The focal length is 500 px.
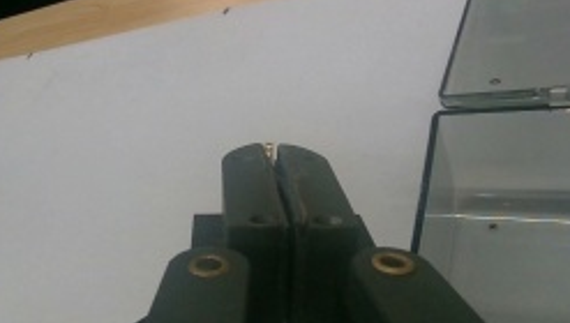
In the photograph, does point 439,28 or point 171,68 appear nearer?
point 439,28

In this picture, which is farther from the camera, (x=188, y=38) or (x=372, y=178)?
(x=188, y=38)

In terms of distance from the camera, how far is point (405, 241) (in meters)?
0.19

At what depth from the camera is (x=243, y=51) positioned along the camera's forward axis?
0.965 ft

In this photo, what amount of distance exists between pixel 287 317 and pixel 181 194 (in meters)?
0.17

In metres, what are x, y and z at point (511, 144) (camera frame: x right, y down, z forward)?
(0.072, -0.005, 0.168)

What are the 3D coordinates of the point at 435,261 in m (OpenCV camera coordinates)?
(0.047, 0.032, 0.161)

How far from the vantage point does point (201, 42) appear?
31.7cm

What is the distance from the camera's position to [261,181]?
102 millimetres

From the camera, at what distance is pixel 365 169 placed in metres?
0.21

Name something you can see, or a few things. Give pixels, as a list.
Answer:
- clear box (557,220)

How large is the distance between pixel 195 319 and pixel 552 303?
0.430 feet

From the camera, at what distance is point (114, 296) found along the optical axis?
225 mm

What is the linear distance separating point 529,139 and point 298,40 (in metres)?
0.15

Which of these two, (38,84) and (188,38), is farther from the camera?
(38,84)

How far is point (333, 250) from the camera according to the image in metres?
0.08

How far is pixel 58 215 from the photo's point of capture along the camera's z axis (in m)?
0.28

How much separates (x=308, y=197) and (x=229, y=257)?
0.02 m
